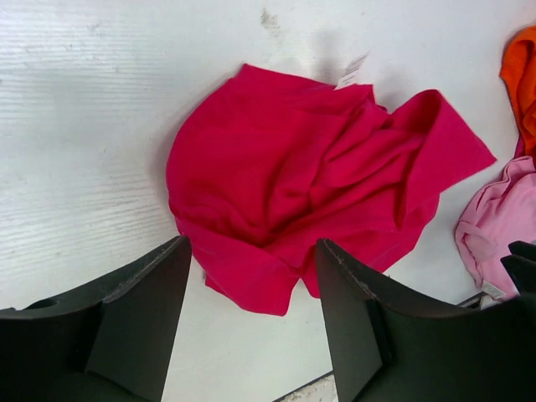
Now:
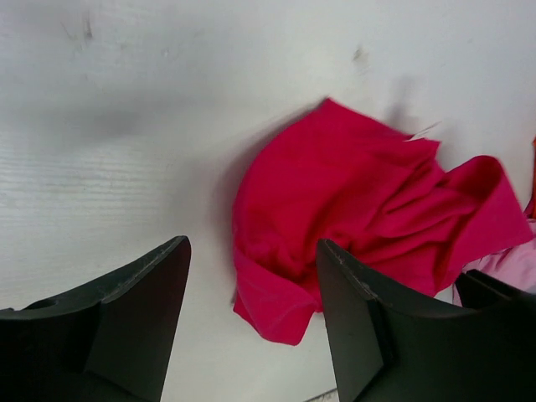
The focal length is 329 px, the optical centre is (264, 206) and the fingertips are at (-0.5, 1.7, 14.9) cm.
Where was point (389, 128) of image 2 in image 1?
[317, 82]
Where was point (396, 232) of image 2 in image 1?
[347, 180]
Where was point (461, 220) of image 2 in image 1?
[411, 157]
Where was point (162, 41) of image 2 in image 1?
[63, 37]
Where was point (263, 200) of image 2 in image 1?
[202, 171]
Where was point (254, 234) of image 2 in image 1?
[197, 203]
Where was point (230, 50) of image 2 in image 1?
[131, 35]
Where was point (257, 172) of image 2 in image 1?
[185, 143]
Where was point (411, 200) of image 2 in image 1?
[352, 146]
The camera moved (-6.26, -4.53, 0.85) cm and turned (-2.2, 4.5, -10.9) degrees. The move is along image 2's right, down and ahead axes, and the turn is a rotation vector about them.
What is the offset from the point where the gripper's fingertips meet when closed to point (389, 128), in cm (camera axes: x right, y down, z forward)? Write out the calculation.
Match in image 1: (317, 82)
Lens distortion: small
With the camera's turn undone = (317, 82) rotated by (2.2, -4.5, 10.9) degrees = (315, 79)
Disparity in x = 315 - 389 = -74 px
Pixels from centre = 315 - 264 = 51 px
Depth = (focal length · move right - pixels from centre · move ahead) / disparity = (329 · (-6.26) - 51 · 0.85) / (-74) = (-2059.54 - 43.35) / (-74) = -2102.89 / (-74) = 28.4 cm
Right of the camera = (x - centre x) · depth / focal length = (389 - 264) · 28.4 / 329 = 10.8 cm
Down from the camera = (y - centre y) · depth / focal length = (128 - 206) · 28.4 / 329 = -6.7 cm
From the fingertips = (right, down, depth) - fingertips = (10.8, -6.7, 28.4) - (-0.5, 1.7, 14.9) = (11.3, -8.4, 13.5) cm
Between the fingers? no
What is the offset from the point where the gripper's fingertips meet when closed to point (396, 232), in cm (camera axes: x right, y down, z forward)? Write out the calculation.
Match in image 1: (347, 180)
Lens distortion: small
With the camera's turn undone = (347, 180) rotated by (2.2, -4.5, 10.9) degrees = (325, 181)
Disparity in x = 325 - 396 = -71 px
Pixels from centre = 325 - 264 = 61 px
Depth = (focal length · move right - pixels from centre · move ahead) / disparity = (329 · (-6.26) - 61 · 0.85) / (-71) = (-2059.54 - 51.85) / (-71) = -2111.39 / (-71) = 29.7 cm
Right of the camera = (x - centre x) · depth / focal length = (396 - 264) · 29.7 / 329 = 11.9 cm
Down from the camera = (y - centre y) · depth / focal length = (232 - 206) · 29.7 / 329 = 2.3 cm
From the fingertips = (right, down, depth) - fingertips = (11.9, 2.3, 29.7) - (-0.5, 1.7, 14.9) = (12.4, 0.6, 14.8) cm
Between the fingers? no
